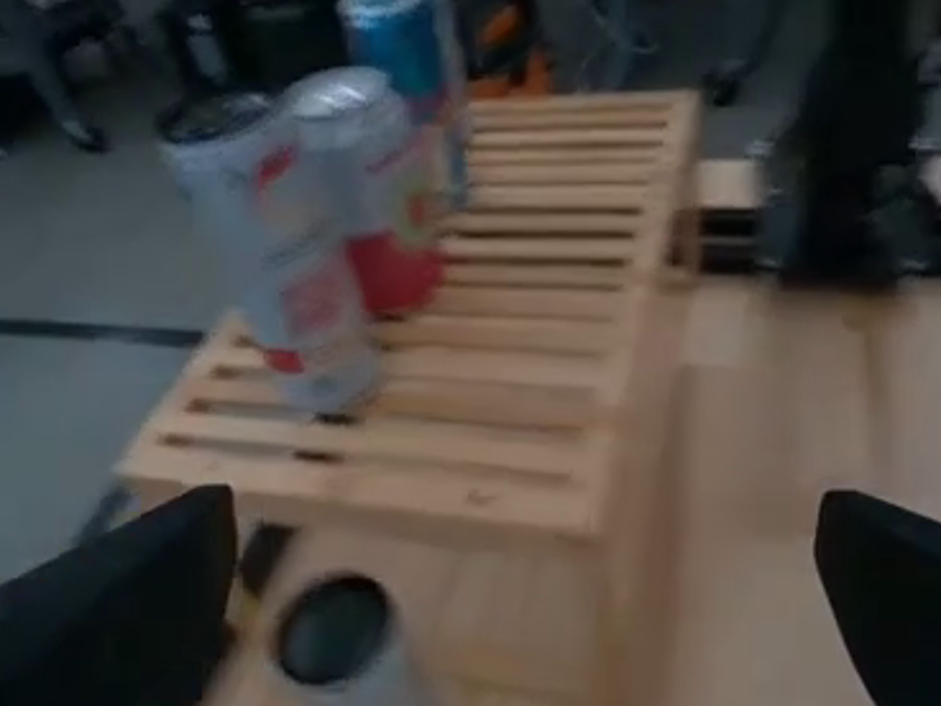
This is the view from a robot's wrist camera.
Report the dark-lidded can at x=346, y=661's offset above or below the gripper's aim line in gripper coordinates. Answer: 16.3 cm down.
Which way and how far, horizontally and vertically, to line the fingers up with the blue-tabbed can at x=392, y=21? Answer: 5.6 cm to the left; 9.1 cm up.
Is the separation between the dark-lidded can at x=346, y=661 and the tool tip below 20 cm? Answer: Nope.
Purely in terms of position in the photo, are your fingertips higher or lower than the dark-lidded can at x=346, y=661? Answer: Higher.
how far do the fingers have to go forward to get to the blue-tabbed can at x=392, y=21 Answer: 39.3 cm.
